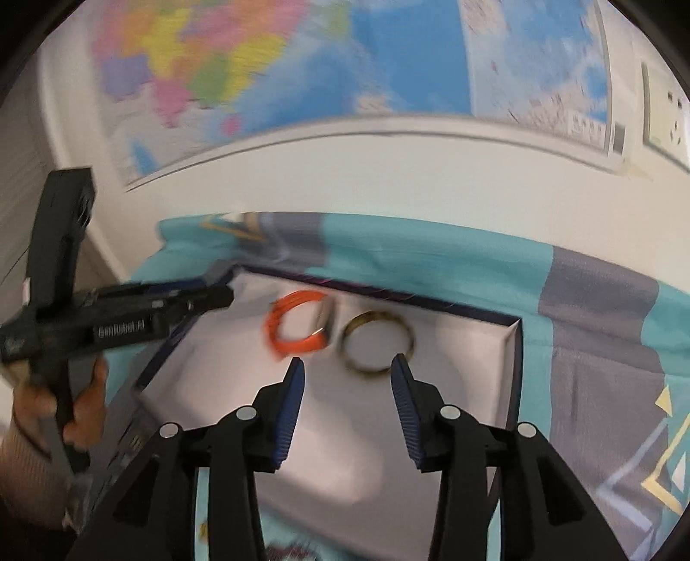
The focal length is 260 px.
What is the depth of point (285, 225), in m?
0.323
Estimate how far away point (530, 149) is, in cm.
15.9
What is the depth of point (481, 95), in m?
0.147
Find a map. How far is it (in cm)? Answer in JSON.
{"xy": [190, 102], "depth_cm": 24.4}
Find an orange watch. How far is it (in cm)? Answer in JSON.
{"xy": [319, 339], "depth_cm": 21.1}
